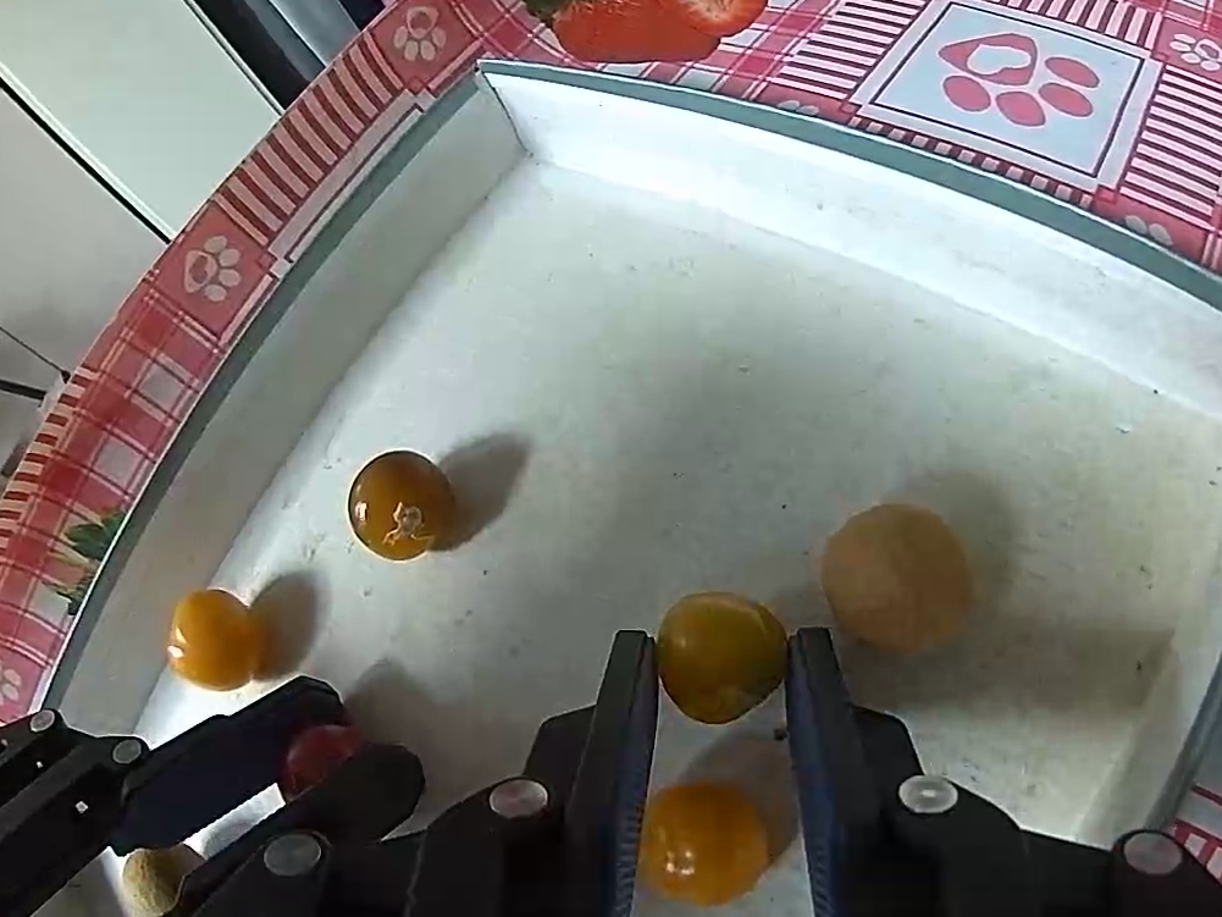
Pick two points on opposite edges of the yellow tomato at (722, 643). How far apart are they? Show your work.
Real size ≈ 2.2 cm
Edge pixels: (722, 592), (722, 722)
Size in the image = 722 - 592 = 130 px
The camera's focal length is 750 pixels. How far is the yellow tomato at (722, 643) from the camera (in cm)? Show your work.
Distance from the camera = focal length × real size / size in the image = 750 × 2.2 / 130 = 12.7 cm
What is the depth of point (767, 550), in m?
0.140
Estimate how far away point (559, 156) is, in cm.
19.3
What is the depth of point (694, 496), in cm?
14.7
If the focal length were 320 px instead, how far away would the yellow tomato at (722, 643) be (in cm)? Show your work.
Distance from the camera = focal length × real size / size in the image = 320 × 2.2 / 130 = 5.4 cm
